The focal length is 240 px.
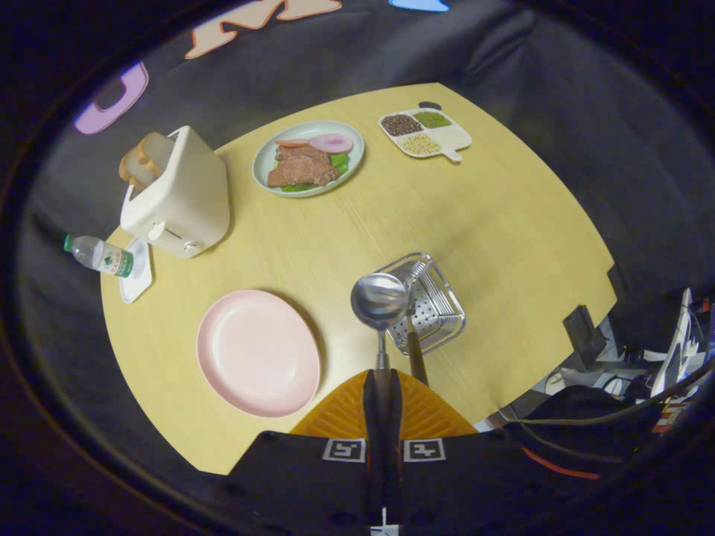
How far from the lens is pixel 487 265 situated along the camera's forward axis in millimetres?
338

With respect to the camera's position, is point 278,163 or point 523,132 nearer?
point 278,163

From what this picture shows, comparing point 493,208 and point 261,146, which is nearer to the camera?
point 493,208

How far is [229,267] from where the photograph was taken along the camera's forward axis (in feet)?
1.21

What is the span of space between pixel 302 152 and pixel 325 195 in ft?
0.37

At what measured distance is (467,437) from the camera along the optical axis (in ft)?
0.18

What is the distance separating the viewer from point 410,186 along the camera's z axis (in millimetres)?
395

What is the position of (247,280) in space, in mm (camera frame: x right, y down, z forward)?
(-175, 20, 361)

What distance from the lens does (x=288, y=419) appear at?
29.2 centimetres

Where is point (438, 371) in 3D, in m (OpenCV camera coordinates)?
(0.110, 0.165, 0.299)

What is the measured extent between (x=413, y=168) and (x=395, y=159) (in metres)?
0.04

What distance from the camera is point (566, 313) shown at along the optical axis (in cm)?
28.5

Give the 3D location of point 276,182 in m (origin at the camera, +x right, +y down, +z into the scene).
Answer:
(-0.141, -0.168, 0.380)

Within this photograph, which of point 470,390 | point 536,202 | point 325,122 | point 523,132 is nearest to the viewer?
point 470,390

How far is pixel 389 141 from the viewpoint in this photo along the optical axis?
43.2 centimetres

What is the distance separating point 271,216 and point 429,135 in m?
0.36

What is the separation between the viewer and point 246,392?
30.0 centimetres

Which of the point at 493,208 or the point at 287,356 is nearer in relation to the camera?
the point at 287,356

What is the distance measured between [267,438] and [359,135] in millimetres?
489

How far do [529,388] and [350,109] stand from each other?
748 millimetres

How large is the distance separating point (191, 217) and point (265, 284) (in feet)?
0.55

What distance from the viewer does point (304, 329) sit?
31.6 cm

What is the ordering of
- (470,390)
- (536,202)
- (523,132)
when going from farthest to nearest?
(523,132) > (536,202) > (470,390)
